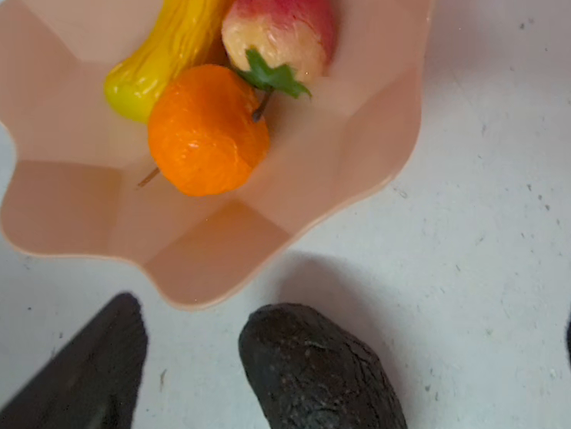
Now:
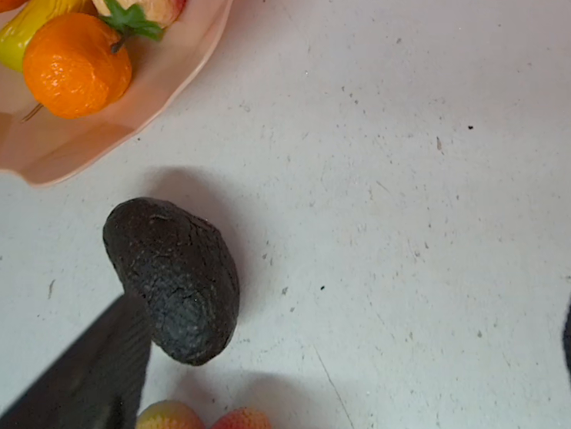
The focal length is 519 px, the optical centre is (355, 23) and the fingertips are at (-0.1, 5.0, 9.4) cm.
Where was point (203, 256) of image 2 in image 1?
[375, 410]
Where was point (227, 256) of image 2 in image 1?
[391, 393]
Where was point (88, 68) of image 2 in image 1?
[231, 147]
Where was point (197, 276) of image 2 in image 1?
out of view
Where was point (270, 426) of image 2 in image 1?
out of view
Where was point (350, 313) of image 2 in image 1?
out of view
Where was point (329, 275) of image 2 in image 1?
[513, 427]
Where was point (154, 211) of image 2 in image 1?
[307, 335]
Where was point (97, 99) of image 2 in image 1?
[235, 180]
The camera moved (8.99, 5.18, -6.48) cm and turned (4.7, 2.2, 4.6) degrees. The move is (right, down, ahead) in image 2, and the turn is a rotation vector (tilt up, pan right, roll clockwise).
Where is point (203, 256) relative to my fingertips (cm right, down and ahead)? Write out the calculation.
In image 1: (375, 410)
Lens distortion: small
Corrected for the turn = (375, 410) rotated by (-4.7, -2.2, -4.6) degrees = (391, 477)
Disparity in y = 477 - 256 = 221 px
Pixels from centre = 477 - 23 = 454 px
Depth = (focal length · move down - pixels from centre · move ahead) / disparity = (519 · 5.18 - 454 · (-6.48)) / 221 = (2688.42 - (-2941.92)) / 221 = 5630.34 / 221 = 25.5 cm
Right of the camera ≈ -7.5 cm
Down from the camera ≈ 10.7 cm
From the fingertips = (right, down, depth) - fingertips = (-7.5, 10.7, 25.5) - (-0.1, 5.0, 9.4) = (-7.4, 5.7, 16.1) cm
Between the fingers? no
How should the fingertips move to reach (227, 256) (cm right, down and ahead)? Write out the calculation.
In image 1: (391, 393)
Lens distortion: small
Corrected for the turn = (391, 393) rotated by (-4.7, -2.2, -4.6) degrees = (406, 456)
Disparity in y = 456 - 256 = 200 px
Pixels from centre = 456 - 23 = 433 px
Depth = (focal length · move down - pixels from centre · move ahead) / disparity = (519 · 5.18 - 433 · (-6.48)) / 200 = (2688.42 - (-2805.84)) / 200 = 5494.26 / 200 = 27.5 cm
Right of the camera ≈ -6.8 cm
Down from the camera ≈ 11.6 cm
From the fingertips = (right, down, depth) - fingertips = (-6.8, 11.6, 27.5) - (-0.1, 5.0, 9.4) = (-6.7, 6.6, 18.1) cm
Between the fingers? no
